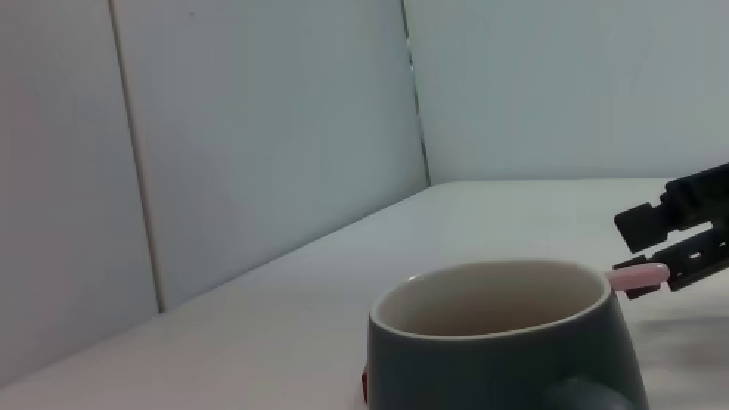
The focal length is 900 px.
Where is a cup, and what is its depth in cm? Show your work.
Pixel: (484, 344)
Opposite edges: (369, 342), (630, 342)
Span in the image = 630 - 369 = 261 px
True span ~ 7.8 cm
Distance from the camera = focal length * true span / span in the image = 900 * 7.8 / 261 = 26.9 cm
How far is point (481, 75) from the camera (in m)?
0.91
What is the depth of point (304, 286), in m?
0.65
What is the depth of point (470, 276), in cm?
31.7
